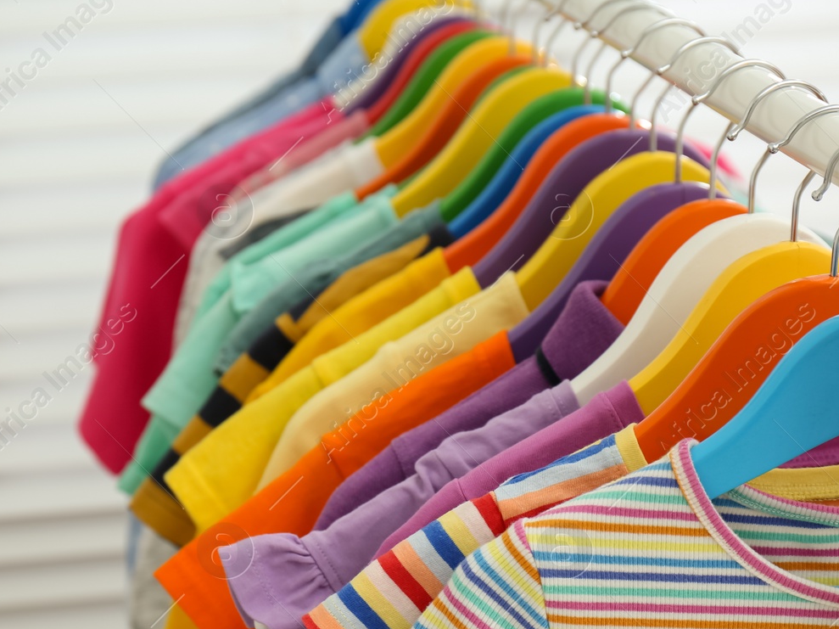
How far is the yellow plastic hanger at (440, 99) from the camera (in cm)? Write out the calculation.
Endpoints: (375, 157), (522, 42)
Real size ≈ 18.9 cm
Size in pixels = √((522 − 375)² + (157 − 42)²) = 187 px
Focal length ≈ 1130 px
Distance from the camera = focal length × real size ÷ size in pixels = 1130 × 18.9 ÷ 187 = 114.2 cm
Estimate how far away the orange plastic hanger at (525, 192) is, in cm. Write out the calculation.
Endpoints: (444, 263), (612, 112)
Real size ≈ 18.0 cm
Size in pixels = √((612 − 444)² + (263 − 112)²) = 226 px
Distance from the camera = focal length × real size ÷ size in pixels = 1130 × 18.0 ÷ 226 = 90.0 cm
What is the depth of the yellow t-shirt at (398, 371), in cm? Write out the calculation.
Endpoints: (269, 458), (523, 293)
Real size ≈ 22.4 cm
Size in pixels = √((523 − 269)² + (458 − 293)²) = 303 px
Distance from the camera = focal length × real size ÷ size in pixels = 1130 × 22.4 ÷ 303 = 83.5 cm
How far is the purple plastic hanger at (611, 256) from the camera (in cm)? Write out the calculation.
Endpoints: (511, 352), (697, 182)
Real size ≈ 17.4 cm
Size in pixels = √((697 − 511)² + (352 − 182)²) = 252 px
Distance from the camera = focal length × real size ÷ size in pixels = 1130 × 17.4 ÷ 252 = 78.0 cm
